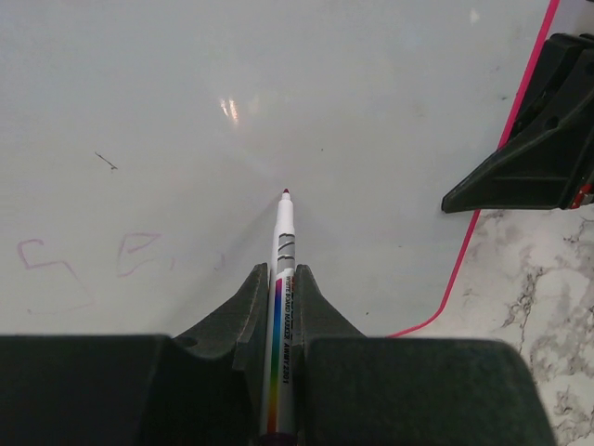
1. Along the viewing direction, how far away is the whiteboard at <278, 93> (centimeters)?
16.9
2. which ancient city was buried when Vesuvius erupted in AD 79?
Pompeii was buried by that eruption, along with nearby Herculaneum.
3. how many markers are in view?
Just one
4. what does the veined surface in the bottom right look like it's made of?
It looks like white and grey marble, or something finished to look like it.
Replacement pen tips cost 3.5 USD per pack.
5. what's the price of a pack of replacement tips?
A pack of replacement tips costs 3.5 USD.
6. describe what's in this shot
Black gripper jaws hold a pen over a pale glossy board with a pink edge and some faint marks on the left, and a dark pointed part reaches in from the right.
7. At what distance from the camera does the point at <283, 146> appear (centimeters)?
18.6
